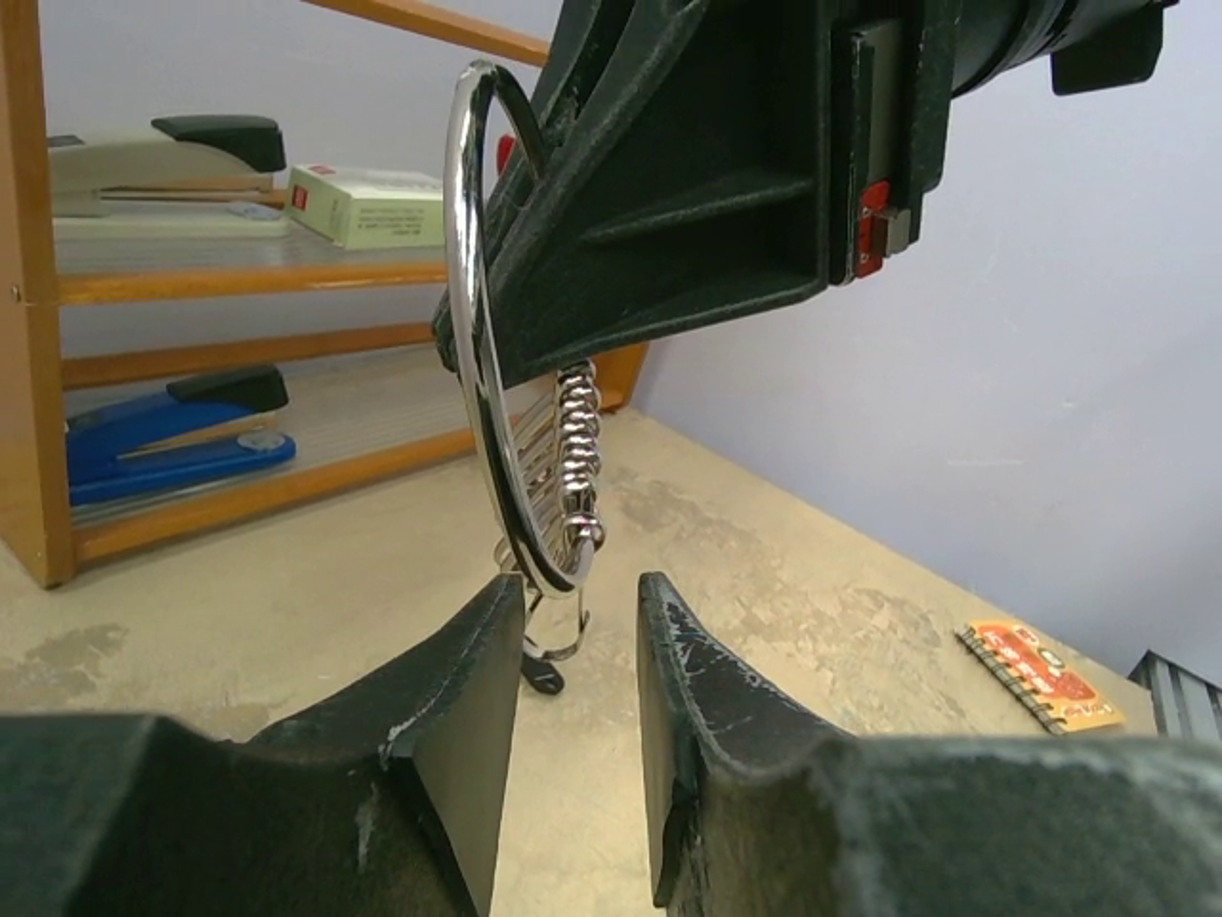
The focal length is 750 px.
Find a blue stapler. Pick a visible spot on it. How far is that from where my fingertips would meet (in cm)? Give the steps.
Where the fingertips would meet: at (579, 590), depth ≈ 14.8 cm
Blue stapler: at (104, 438), depth ≈ 40.5 cm
Ahead = object depth - fingertip depth = 40.5 - 14.8 = 25.7 cm
Right of the fingertips ≈ -27.7 cm
Down from the fingertips ≈ -3.9 cm
Total distance = √(ahead² + right² + down²) = √(25.7² + (-27.7)² + (-3.9)²) = 38.0 cm
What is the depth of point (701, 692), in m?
0.087
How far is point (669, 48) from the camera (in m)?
0.126
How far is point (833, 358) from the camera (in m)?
0.685
